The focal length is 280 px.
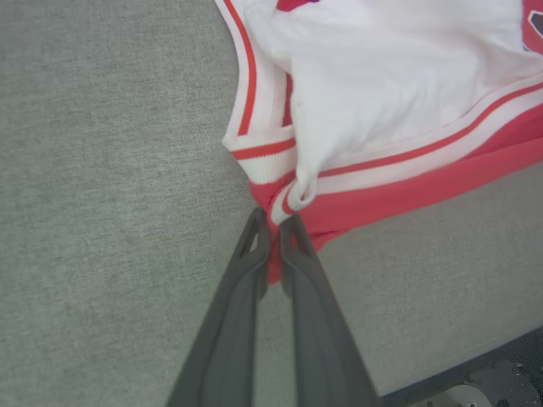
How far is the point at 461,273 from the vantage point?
0.499 ft

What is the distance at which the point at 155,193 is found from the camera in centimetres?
13.9

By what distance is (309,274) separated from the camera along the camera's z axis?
2.86 inches

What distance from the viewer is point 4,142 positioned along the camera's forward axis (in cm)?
13.8

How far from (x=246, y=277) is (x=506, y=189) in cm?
17.4

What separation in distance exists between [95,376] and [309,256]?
126 millimetres

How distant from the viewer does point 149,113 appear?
143 millimetres

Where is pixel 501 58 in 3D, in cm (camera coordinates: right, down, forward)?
(14.3, -9.0, 15.7)

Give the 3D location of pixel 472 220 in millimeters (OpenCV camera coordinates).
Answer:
(117, 10, 154)

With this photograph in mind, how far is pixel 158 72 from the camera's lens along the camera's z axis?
0.482ft

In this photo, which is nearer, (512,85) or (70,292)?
(70,292)

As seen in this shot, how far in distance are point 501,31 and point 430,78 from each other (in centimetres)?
7.9

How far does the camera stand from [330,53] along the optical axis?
0.14 m

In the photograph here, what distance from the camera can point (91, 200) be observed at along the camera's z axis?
137 millimetres

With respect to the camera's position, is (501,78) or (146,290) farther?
(501,78)

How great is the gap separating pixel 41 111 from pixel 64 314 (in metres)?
0.10

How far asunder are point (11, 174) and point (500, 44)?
0.28 metres

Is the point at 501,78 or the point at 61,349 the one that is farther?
the point at 501,78

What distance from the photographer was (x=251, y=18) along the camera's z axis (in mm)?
144

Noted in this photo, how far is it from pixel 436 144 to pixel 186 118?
0.13m

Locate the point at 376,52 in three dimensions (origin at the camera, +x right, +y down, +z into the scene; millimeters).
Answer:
(57, -82, 144)
